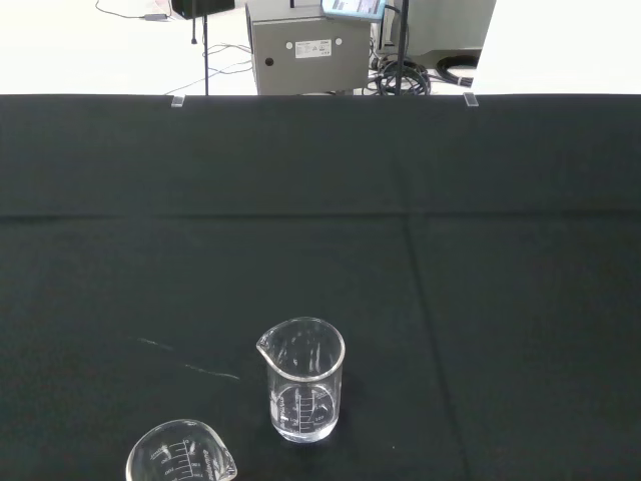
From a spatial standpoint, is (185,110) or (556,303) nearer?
(556,303)

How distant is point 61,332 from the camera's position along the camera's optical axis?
2.116 ft

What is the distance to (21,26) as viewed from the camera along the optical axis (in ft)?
10.44

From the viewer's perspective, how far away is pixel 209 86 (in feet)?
8.99

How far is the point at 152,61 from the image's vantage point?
2913mm

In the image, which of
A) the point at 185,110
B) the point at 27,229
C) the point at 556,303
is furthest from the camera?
the point at 185,110

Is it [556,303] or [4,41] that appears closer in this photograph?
[556,303]

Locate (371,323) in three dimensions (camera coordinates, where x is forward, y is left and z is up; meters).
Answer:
(0.662, -0.052, -0.089)

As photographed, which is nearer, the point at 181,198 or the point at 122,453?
the point at 122,453

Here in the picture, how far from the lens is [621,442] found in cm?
56.1

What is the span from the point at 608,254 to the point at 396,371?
0.33m

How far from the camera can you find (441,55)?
2992 millimetres

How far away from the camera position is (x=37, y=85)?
2.71 meters

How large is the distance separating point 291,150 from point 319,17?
5.203 ft

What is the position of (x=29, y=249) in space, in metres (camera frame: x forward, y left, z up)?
(0.742, 0.352, -0.009)

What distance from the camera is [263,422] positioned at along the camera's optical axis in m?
0.57

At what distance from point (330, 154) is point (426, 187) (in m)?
0.16

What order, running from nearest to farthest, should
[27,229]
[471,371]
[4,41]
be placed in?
[471,371] → [27,229] → [4,41]

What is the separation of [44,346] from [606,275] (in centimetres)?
62.9

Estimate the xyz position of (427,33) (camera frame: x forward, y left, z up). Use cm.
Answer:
(297.5, -50.3, 100.7)

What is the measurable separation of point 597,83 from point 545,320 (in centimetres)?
117.3

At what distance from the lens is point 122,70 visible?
2.83 meters

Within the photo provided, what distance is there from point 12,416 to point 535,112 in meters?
0.87
